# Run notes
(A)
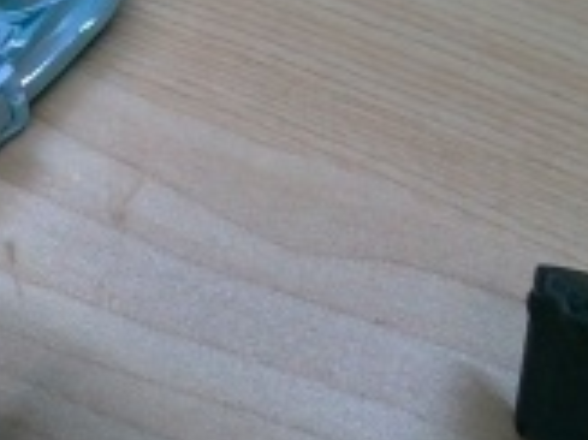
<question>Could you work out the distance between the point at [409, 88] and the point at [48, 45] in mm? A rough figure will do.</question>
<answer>61</answer>
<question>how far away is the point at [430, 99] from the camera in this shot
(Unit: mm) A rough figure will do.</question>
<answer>139</answer>
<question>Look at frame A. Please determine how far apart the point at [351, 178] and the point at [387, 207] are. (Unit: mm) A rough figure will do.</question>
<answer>8</answer>
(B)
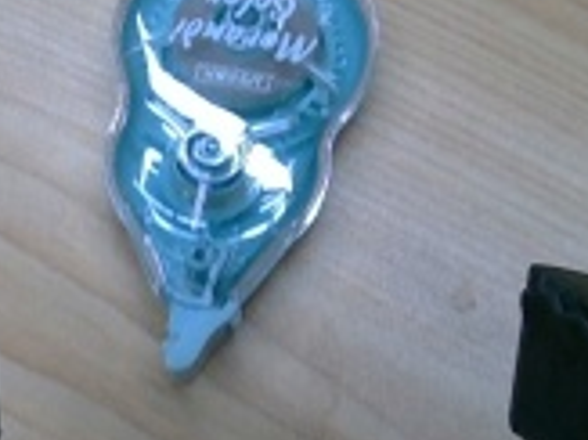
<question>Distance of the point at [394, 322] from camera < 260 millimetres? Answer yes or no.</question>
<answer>yes</answer>
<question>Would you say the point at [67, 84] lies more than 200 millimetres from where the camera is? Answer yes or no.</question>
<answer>no</answer>
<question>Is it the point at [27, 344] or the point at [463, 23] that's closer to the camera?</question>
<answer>point at [27, 344]</answer>
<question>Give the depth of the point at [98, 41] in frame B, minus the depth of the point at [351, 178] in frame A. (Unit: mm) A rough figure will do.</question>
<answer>35</answer>
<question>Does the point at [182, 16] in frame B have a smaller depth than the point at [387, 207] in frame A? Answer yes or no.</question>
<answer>no</answer>
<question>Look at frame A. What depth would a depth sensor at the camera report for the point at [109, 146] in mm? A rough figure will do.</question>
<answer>126</answer>
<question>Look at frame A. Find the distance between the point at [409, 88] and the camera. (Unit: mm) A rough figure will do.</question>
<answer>140</answer>
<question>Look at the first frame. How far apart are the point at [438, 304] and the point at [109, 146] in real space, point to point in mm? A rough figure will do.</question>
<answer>57</answer>
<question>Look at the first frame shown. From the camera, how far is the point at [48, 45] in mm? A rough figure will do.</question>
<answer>124</answer>
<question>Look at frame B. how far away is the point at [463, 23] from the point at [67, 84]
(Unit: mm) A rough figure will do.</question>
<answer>84</answer>
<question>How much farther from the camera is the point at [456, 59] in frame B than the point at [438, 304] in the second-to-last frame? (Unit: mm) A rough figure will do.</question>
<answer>52</answer>
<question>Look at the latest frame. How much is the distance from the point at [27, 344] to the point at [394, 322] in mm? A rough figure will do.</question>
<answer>67</answer>
